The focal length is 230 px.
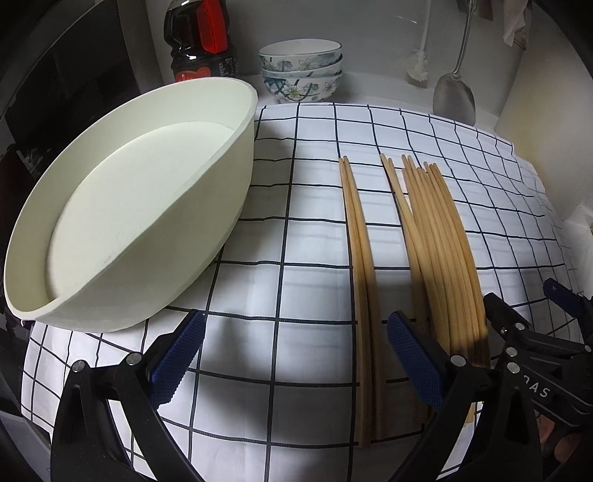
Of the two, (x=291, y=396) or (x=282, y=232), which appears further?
(x=282, y=232)

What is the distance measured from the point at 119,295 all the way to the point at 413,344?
0.131 m

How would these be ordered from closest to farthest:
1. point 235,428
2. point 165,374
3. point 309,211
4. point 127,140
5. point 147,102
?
point 165,374 → point 235,428 → point 309,211 → point 147,102 → point 127,140

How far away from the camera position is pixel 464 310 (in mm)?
129

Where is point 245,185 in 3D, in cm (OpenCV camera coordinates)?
(-3.5, -4.3, 14.9)

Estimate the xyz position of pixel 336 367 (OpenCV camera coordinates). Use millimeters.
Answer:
(23, 69, 118)

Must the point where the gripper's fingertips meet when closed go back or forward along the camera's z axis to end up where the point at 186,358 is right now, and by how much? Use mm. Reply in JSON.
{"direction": "back", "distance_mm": 48}

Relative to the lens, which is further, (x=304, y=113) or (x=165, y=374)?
(x=304, y=113)

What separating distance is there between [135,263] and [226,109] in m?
0.196

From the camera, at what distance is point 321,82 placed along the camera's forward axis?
23.5cm

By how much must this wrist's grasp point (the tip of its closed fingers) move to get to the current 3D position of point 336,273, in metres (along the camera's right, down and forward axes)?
(0.027, -0.018, 0.020)

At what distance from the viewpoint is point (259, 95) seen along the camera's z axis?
1.059 ft

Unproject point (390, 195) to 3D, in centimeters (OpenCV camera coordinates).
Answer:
(8.5, -4.8, 19.1)

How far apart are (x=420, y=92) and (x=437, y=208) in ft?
0.996

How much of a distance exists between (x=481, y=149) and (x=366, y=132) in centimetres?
19.8

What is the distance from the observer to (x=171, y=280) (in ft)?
0.356

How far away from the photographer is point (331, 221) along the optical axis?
0.572 ft

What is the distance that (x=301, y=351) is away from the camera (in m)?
0.123

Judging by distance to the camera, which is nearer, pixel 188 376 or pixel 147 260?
pixel 147 260

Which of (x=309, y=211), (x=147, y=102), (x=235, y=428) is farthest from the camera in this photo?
(x=147, y=102)

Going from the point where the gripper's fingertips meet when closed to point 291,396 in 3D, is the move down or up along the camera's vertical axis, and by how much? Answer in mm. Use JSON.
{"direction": "down", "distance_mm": 48}

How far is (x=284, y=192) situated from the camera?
19.0cm

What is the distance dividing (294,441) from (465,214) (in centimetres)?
23.7

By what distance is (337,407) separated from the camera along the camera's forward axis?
0.104 m

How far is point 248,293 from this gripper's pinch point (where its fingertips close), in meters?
0.034

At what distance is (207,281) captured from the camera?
0.483 ft

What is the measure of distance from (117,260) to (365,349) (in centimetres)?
13.5
